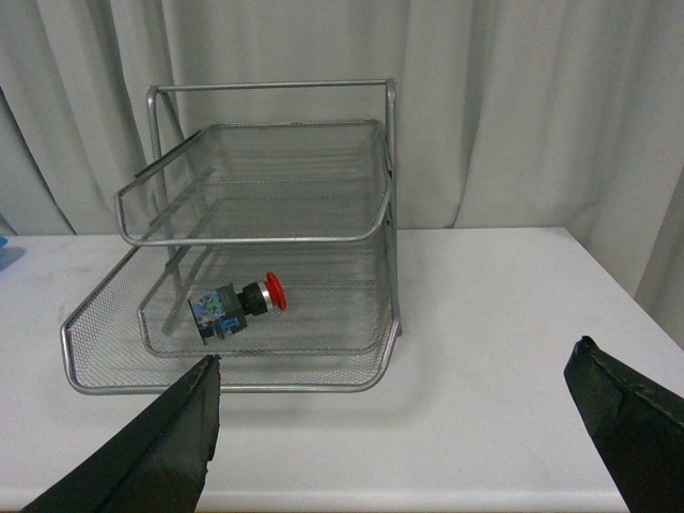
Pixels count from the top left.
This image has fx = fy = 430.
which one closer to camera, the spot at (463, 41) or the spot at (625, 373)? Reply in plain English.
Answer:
That would be the spot at (625, 373).
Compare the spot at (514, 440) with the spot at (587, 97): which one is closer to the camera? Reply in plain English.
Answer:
The spot at (514, 440), I think.
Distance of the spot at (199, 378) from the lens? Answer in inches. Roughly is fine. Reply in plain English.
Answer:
3 inches from the camera.
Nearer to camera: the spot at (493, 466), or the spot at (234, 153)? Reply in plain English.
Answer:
The spot at (493, 466) is nearer the lens.
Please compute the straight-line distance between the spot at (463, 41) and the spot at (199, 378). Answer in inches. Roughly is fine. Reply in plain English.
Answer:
It's about 24 inches.
